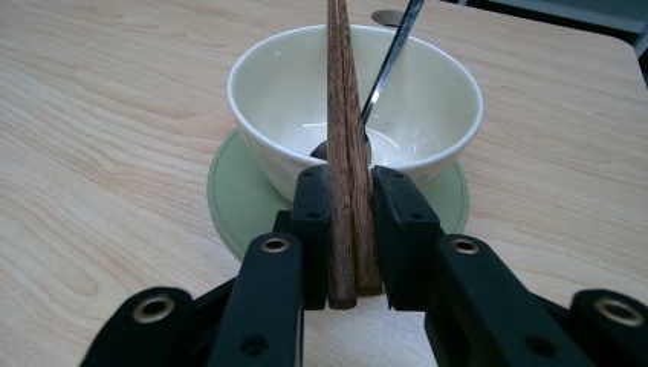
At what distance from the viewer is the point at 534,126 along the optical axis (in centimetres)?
25.7

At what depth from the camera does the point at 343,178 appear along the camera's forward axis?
102mm

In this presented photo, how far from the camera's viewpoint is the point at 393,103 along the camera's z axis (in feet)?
0.69

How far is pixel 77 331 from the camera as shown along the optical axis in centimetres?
14.6

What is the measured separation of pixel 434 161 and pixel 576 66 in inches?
12.01

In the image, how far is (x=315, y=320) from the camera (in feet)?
0.50

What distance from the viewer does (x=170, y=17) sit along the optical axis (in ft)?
1.18

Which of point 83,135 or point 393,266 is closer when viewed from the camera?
point 393,266

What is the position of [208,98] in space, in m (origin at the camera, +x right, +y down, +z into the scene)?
(-0.091, -0.067, 0.264)

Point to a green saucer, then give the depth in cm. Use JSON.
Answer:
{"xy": [237, 199], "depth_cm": 19.3}

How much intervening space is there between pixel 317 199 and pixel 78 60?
12.76 inches

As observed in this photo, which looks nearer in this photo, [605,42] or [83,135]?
[83,135]

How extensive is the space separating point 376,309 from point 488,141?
157 millimetres

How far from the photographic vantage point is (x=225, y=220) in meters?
0.18

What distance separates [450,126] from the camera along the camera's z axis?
6.88 inches

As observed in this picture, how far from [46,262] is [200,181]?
0.09m

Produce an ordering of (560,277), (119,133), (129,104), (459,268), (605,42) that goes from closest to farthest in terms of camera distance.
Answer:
1. (459,268)
2. (560,277)
3. (119,133)
4. (129,104)
5. (605,42)

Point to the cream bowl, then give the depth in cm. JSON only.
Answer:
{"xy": [291, 100], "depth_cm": 20.5}

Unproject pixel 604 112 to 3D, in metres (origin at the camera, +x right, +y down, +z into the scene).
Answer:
(0.233, -0.059, 0.273)
